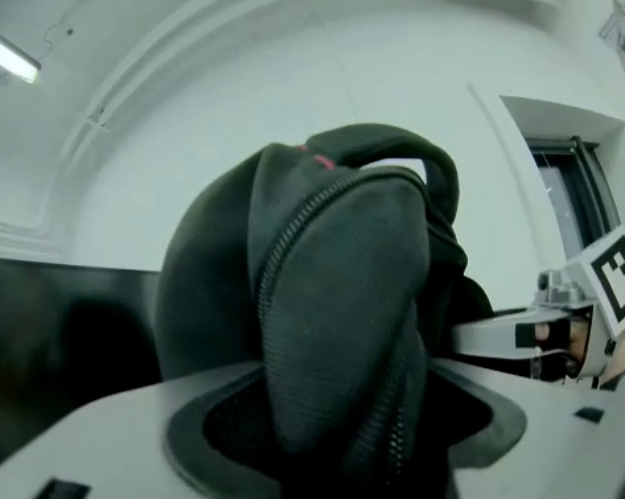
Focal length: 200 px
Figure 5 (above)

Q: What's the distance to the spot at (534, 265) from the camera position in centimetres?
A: approximately 39.7 cm
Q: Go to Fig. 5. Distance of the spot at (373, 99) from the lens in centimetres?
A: approximately 68.3 cm
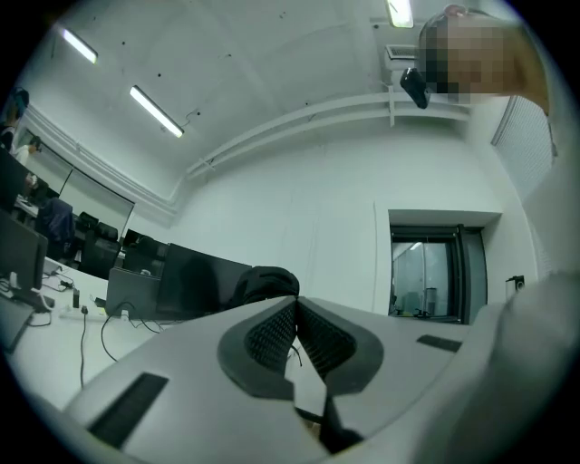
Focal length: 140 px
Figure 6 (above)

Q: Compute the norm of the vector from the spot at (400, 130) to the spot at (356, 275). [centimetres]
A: approximately 177.5 cm
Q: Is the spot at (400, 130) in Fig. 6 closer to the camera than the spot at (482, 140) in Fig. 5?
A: no
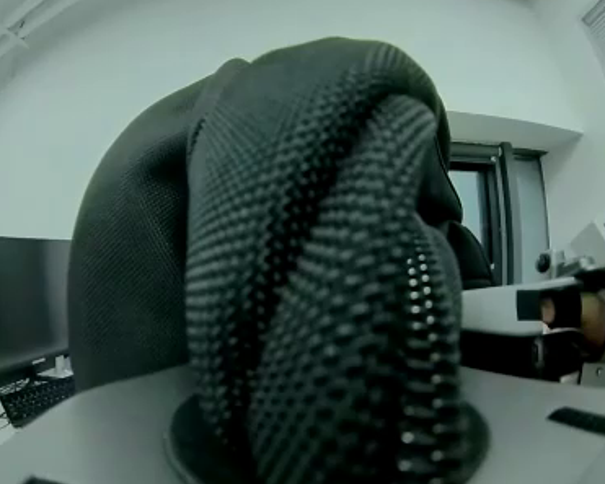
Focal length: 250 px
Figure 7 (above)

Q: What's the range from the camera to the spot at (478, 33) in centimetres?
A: approximately 86.3 cm
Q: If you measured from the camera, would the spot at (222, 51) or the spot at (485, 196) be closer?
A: the spot at (222, 51)
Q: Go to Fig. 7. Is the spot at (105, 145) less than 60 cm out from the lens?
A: no
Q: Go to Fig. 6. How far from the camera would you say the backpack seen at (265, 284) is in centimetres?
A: approximately 54.5 cm
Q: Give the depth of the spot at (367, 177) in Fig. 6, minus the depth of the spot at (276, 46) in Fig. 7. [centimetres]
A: 17.3 cm
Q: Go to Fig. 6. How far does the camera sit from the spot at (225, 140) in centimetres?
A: approximately 222.7 cm
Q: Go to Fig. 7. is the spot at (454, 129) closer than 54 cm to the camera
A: no
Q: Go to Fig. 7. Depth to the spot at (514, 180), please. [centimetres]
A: approximately 103.9 cm
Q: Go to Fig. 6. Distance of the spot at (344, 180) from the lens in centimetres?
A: approximately 122.6 cm
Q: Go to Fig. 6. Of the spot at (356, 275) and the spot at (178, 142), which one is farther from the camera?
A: the spot at (178, 142)
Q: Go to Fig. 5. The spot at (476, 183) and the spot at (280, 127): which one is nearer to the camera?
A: the spot at (476, 183)
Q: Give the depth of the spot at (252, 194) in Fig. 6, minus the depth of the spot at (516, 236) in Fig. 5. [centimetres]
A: 131.8 cm
